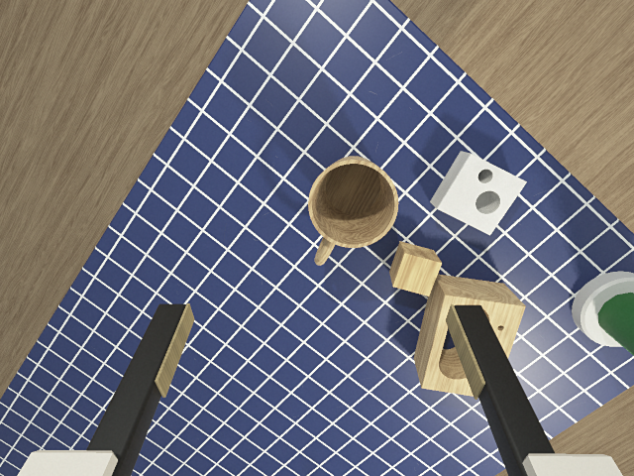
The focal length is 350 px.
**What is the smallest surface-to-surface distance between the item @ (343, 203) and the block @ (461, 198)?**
5 cm

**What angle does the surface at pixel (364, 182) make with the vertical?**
90 degrees

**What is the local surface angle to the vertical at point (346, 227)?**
3 degrees

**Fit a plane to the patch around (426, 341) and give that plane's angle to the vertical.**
0 degrees

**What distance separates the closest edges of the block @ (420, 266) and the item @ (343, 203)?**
5 cm

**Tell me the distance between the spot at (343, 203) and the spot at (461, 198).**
13 cm

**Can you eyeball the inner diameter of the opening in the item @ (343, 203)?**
7 cm

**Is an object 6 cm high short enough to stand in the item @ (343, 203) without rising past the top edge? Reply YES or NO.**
YES

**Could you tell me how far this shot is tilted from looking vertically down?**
19 degrees

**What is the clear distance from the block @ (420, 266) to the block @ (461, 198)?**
5 cm

